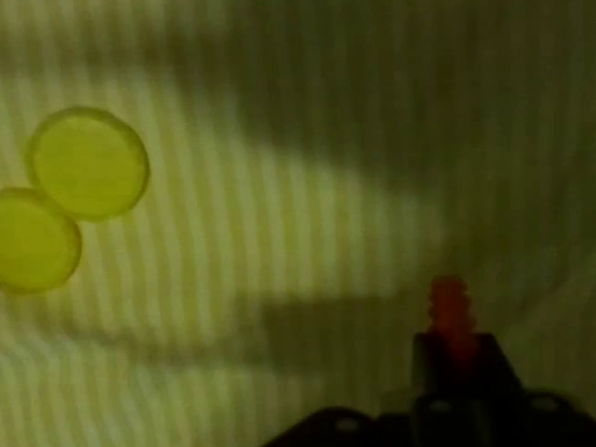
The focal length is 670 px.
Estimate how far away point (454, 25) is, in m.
0.182
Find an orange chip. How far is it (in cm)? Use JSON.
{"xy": [450, 302], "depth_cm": 17.2}
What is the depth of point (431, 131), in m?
0.189
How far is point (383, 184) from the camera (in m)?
0.194
